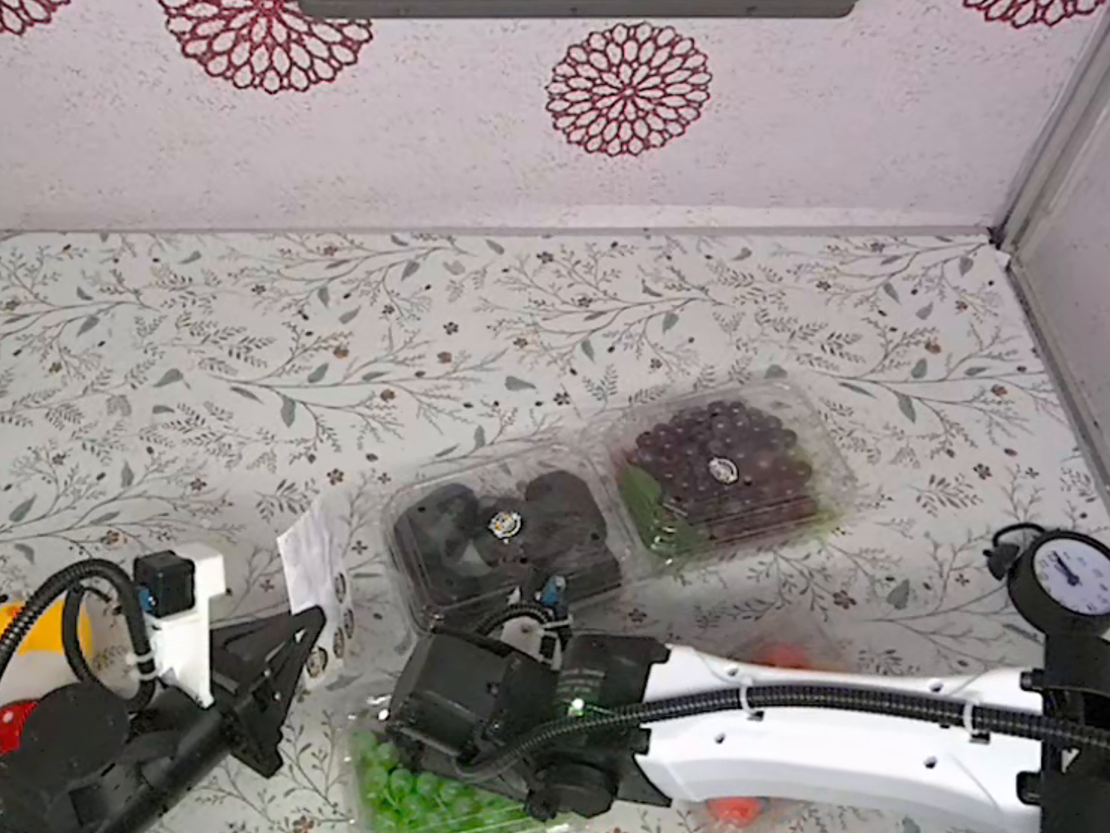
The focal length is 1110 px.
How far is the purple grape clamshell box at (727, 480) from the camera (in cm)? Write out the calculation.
Edge pixels: (727, 391), (727, 569)
Physical size ≈ 16.1 cm
Size in pixels = 569 − 391 = 178 px
Depth = focal length × physical size / size in pixels = 1110 × 16.1 / 178 = 100.4 cm
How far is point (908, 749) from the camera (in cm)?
47.6
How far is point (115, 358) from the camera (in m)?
1.131
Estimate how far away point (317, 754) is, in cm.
87.6
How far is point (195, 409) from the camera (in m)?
1.093
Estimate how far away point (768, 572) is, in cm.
97.9
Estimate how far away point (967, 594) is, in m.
0.966
